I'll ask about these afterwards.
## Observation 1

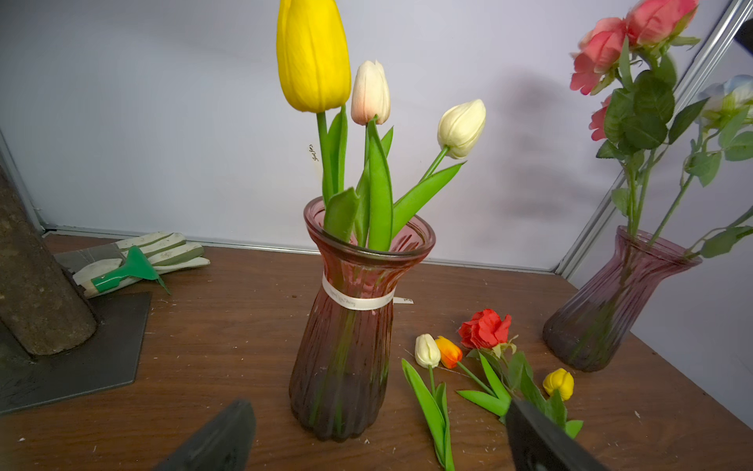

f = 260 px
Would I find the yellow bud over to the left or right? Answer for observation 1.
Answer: Right
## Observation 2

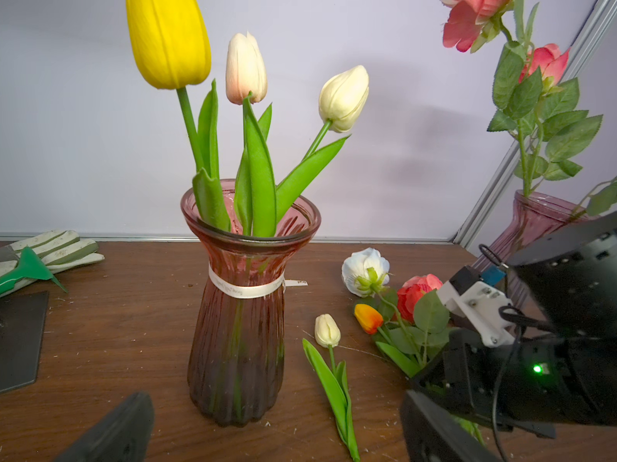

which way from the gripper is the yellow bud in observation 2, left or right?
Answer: Left
